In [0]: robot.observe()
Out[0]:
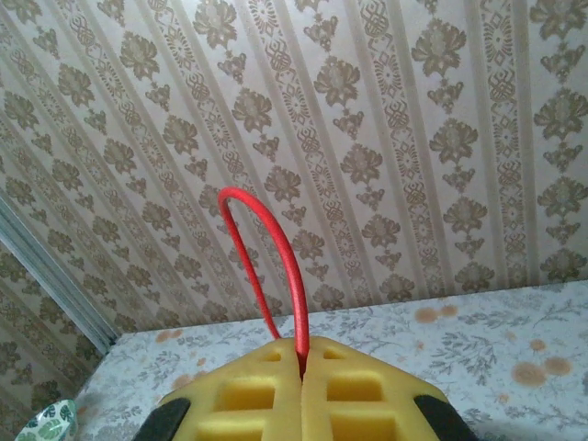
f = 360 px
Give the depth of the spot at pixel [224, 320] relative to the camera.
Approximately 33.7 inches.

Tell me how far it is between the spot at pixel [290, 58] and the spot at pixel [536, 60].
It comes to 12.8 inches.

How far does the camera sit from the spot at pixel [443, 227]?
It's roughly 24.2 inches from the lens.

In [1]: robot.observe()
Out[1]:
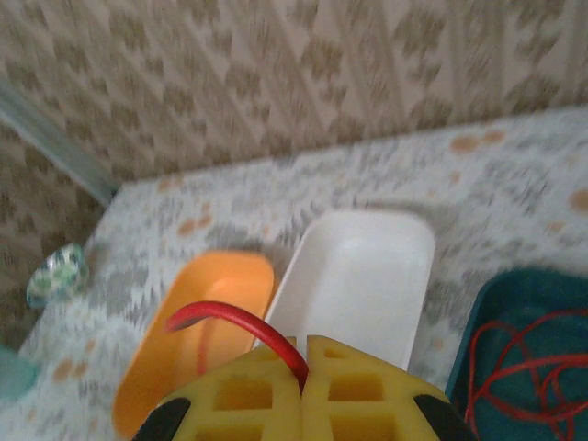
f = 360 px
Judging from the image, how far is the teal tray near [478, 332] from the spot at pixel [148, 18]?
Close to 23.9 inches.

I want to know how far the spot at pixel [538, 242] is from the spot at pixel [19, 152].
Close to 37.0 inches.

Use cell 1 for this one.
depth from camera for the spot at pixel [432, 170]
I'd estimate 20.9 inches.

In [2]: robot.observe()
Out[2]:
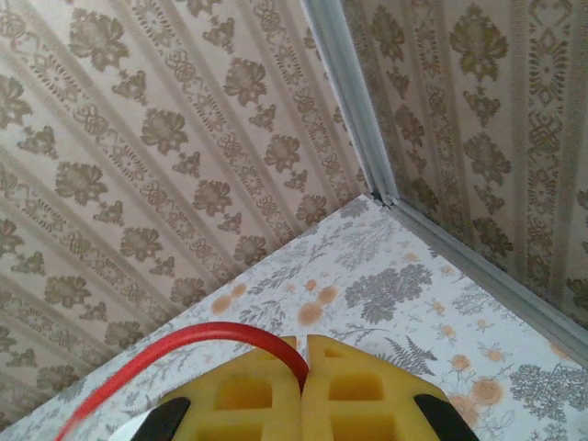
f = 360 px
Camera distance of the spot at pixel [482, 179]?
Close to 17.3 inches.

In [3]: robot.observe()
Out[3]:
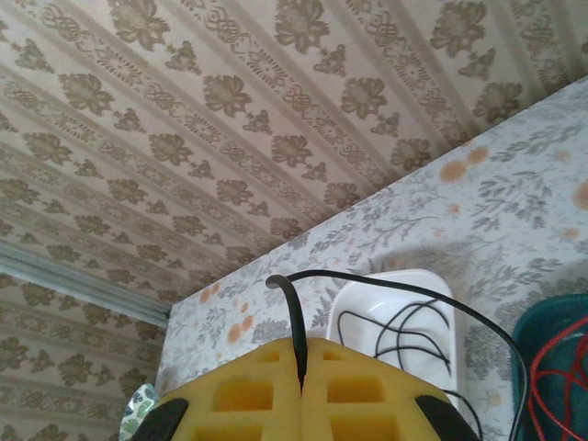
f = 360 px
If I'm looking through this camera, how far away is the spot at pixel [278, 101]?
20.2 inches.

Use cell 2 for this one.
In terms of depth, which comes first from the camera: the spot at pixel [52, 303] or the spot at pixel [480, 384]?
That would be the spot at pixel [480, 384].

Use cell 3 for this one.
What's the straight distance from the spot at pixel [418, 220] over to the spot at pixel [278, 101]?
I get 10.7 inches.

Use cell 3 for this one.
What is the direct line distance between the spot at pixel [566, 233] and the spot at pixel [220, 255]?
Close to 24.7 inches.

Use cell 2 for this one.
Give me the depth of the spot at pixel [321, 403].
Approximately 2.4 inches.

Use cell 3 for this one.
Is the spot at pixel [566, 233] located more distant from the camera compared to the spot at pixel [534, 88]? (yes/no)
No.

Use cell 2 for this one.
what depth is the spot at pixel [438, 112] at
It's about 17.4 inches away.

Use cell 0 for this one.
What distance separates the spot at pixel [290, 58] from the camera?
It's roughly 20.3 inches from the lens.

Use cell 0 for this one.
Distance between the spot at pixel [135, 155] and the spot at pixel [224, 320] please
That's roughly 16.9 inches.

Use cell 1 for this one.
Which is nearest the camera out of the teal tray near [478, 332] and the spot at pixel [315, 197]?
The teal tray near [478, 332], I think.

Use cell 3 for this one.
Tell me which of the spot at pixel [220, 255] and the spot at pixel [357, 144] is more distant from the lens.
The spot at pixel [220, 255], by depth.

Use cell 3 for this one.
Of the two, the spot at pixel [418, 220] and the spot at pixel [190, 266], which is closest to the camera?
Pretty sure it's the spot at pixel [418, 220].

